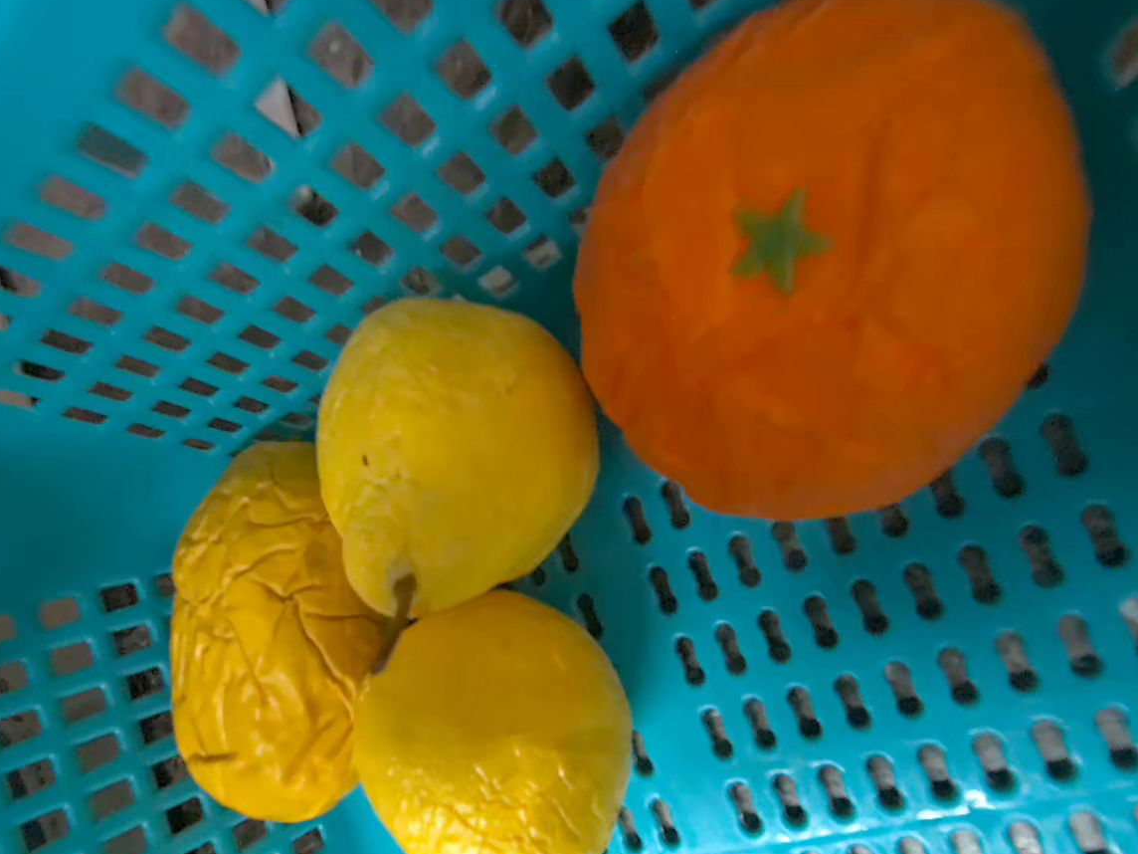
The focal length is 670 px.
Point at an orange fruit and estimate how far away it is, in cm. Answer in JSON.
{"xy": [833, 239], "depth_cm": 7.7}
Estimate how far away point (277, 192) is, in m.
0.10
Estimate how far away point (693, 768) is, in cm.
14.5
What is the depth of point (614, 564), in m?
0.15
